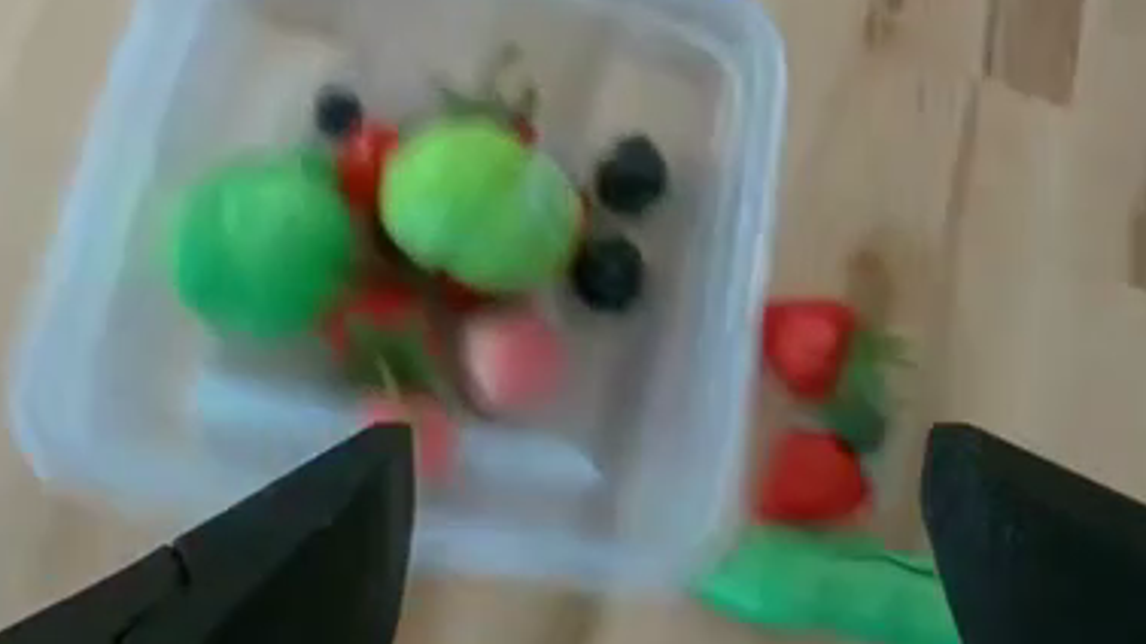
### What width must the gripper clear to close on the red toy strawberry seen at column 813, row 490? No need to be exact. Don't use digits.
three centimetres

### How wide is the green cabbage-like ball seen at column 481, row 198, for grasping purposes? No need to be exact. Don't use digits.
six centimetres

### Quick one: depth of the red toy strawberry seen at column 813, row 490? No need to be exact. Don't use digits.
thirty centimetres

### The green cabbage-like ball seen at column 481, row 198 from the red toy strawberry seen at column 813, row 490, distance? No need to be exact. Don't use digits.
thirteen centimetres

